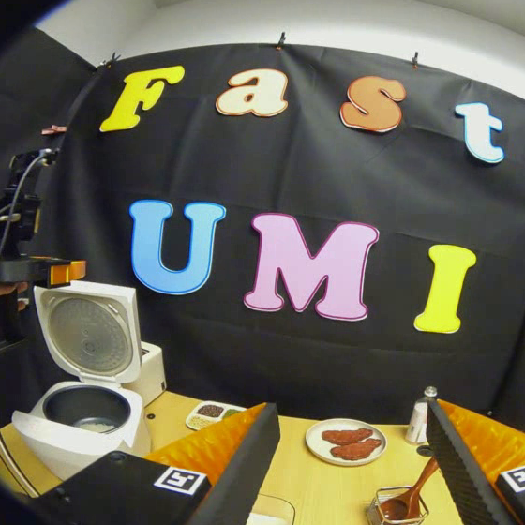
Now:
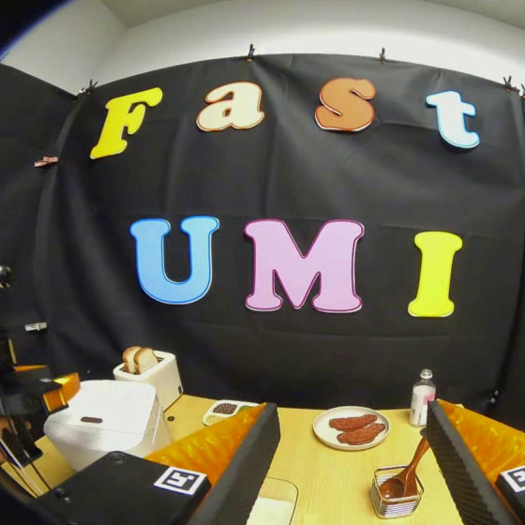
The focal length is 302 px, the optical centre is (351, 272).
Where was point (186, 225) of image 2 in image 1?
[190, 211]
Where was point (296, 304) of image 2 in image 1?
[298, 306]
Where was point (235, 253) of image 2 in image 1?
[239, 246]
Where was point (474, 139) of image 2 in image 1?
[499, 154]
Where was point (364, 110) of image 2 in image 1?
[391, 111]
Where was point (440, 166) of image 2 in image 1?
[462, 178]
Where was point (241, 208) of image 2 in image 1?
[251, 199]
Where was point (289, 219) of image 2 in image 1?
[301, 216]
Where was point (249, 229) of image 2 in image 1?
[258, 222]
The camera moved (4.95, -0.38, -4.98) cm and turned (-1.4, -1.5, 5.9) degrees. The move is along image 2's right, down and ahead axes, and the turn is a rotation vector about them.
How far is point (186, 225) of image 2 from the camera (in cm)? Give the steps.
Match in image 1: (190, 211)
Lens distortion: too large to triangulate
Estimated depth ~ 83.7 cm
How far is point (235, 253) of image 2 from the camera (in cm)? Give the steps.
Match in image 1: (239, 246)
Lens distortion: too large to triangulate
Estimated depth ~ 87.1 cm
